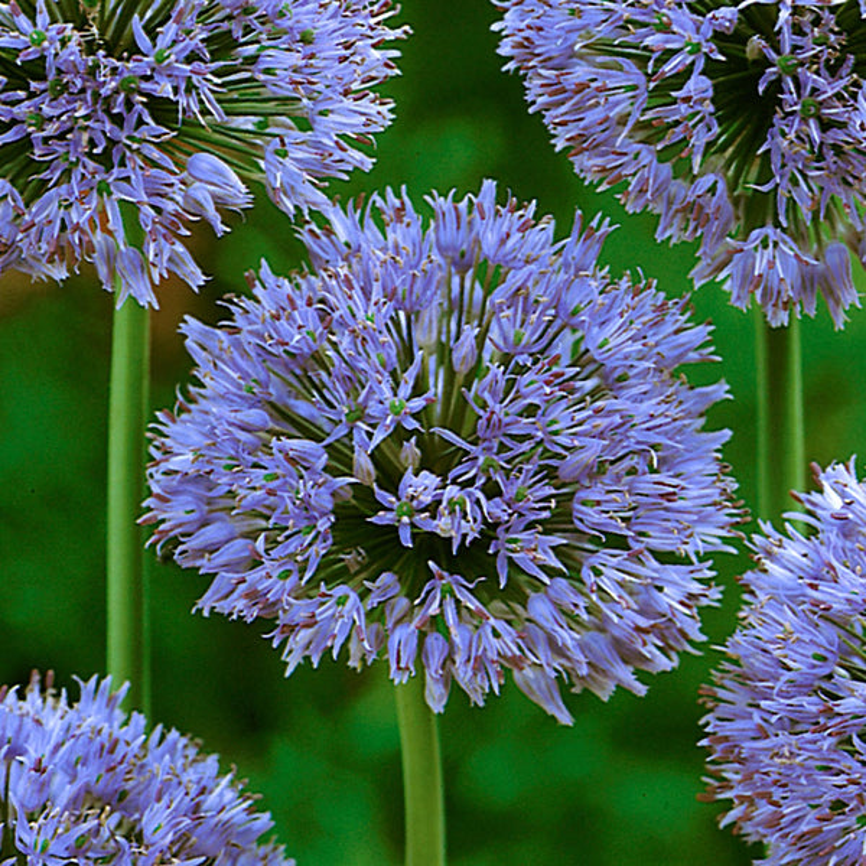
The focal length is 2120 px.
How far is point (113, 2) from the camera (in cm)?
18.6
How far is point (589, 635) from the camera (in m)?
0.18
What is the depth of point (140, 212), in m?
0.18
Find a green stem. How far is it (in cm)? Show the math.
Location: (127, 503)
Edge pixels: (130, 298), (130, 705)
Span in pixels = 705 - 298 = 407 px
Actual span ~ 3.8 cm
Distance = focal length * actual span / span in pixels = 2120 * 3.8 / 407 = 19.8 cm
